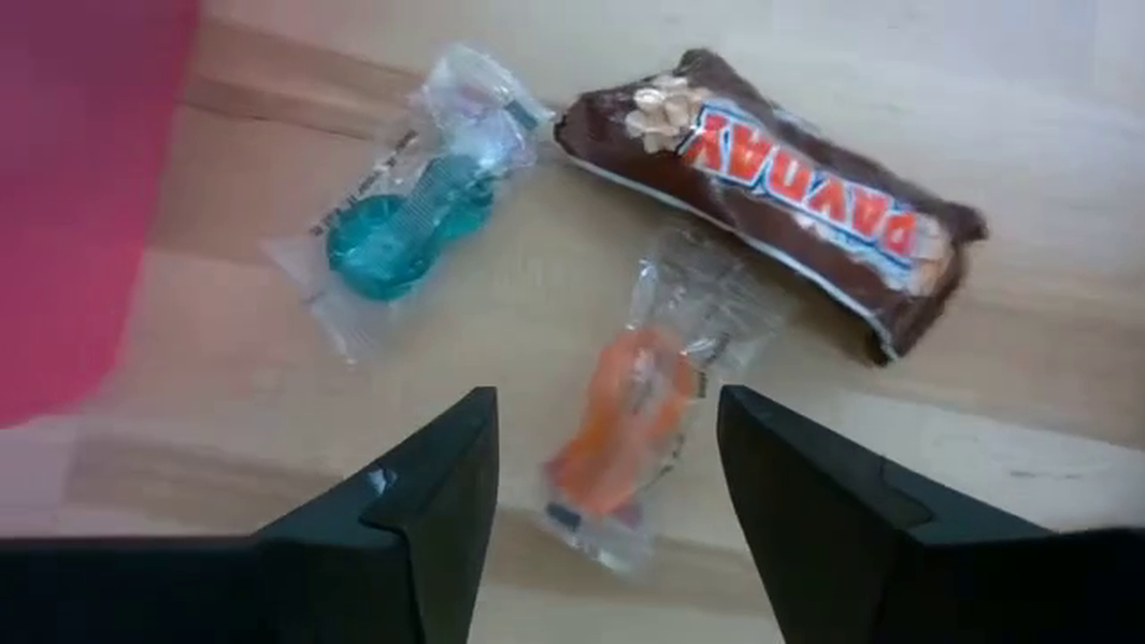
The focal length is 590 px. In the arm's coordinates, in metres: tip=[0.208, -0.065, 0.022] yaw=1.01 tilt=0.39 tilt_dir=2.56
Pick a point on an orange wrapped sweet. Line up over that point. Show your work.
Orange wrapped sweet: at (637, 403)
Going straight down, the gripper lands at: (610, 399)
Error right in the image ≈ 0.006 m
Error up in the image ≈ -0.001 m
Image right, in the arm's axes = (cos(yaw), sin(yaw)) = (cos(1.01), sin(1.01)) = (0.532, 0.847)
Image up, in the arm's axes = (-sin(yaw), cos(yaw)) = (-0.847, 0.532)
Move = error right × image right + error up × image up = 0.006 × (0.532, 0.847) + (-0.001) × (-0.847, 0.532) = (0.004, 0.005) m
New position = tip + move = (0.208, -0.065) + (0.004, 0.005) = (0.212, -0.060) m
Distance to move = √(0.004² + 0.005²) = 0.006 m
Lined up before moving (within 0.02 m)? 0.006 < 0.02, so yes
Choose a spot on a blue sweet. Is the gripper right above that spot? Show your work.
Blue sweet: at (410, 226)
Going straight down, the gripper lands at: (610, 399)
Error right in the image ≈ -0.049 m
Error up in the image ≈ 0.042 m
Image right, in the arm's axes = (cos(yaw), sin(yaw)) = (cos(1.01), sin(1.01)) = (0.532, 0.847)
Image up, in the arm's axes = (-sin(yaw), cos(yaw)) = (-0.847, 0.532)
Move = error right × image right + error up × image up = -0.049 × (0.532, 0.847) + 0.042 × (-0.847, 0.532) = (-0.062, -0.019) m
New position = tip + move = (0.208, -0.065) + (-0.062, -0.019) = (0.146, -0.084) m
Distance to move = √((-0.062)² + (-0.019)²) = 0.065 m
Lined up (within 0.02 m)? 0.065 ≥ 0.02, so no
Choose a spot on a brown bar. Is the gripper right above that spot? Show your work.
Brown bar: at (770, 188)
Going straight down, the gripper lands at: (610, 399)
Error right in the image ≈ 0.032 m
Error up in the image ≈ 0.047 m
Image right, in the arm's axes = (cos(yaw), sin(yaw)) = (cos(1.01), sin(1.01)) = (0.532, 0.847)
Image up, in the arm's axes = (-sin(yaw), cos(yaw)) = (-0.847, 0.532)
Move = error right × image right + error up × image up = 0.032 × (0.532, 0.847) + 0.047 × (-0.847, 0.532) = (-0.023, 0.052) m
New position = tip + move = (0.208, -0.065) + (-0.023, 0.052) = (0.185, -0.013) m
Distance to move = √((-0.023)² + 0.052²) = 0.057 m
Lined up (within 0.02 m)? 0.057 ≥ 0.02, so no
